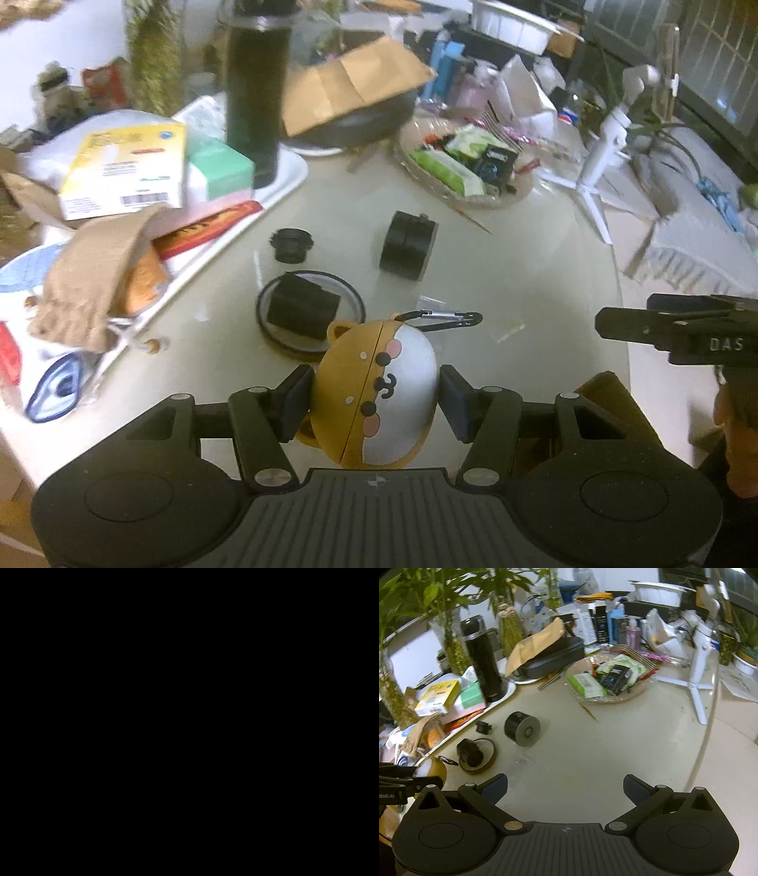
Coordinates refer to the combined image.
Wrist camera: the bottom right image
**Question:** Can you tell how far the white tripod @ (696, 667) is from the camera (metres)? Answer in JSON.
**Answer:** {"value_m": 0.317}

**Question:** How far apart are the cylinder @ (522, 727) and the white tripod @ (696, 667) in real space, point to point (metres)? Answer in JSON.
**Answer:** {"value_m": 0.410}

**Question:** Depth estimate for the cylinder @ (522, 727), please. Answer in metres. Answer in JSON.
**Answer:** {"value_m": 0.299}

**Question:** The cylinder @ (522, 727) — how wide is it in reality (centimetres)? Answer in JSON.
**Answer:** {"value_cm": 7.2}

